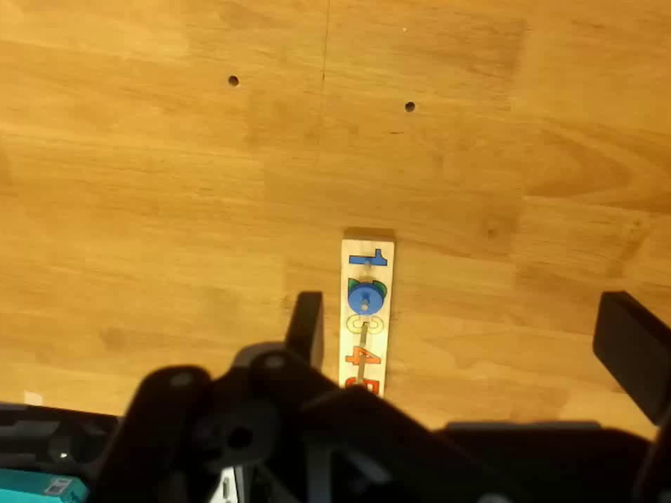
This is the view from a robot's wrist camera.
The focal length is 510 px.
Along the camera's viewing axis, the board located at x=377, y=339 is 57 cm out.
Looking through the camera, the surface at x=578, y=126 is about 44 cm away.
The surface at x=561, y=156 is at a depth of 46 cm.
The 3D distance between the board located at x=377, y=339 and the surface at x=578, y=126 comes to 30 cm.
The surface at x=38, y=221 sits 57 cm from the camera.
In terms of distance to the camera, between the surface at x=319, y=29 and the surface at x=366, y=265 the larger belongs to the surface at x=366, y=265.
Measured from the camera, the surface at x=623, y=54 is 41 cm away.
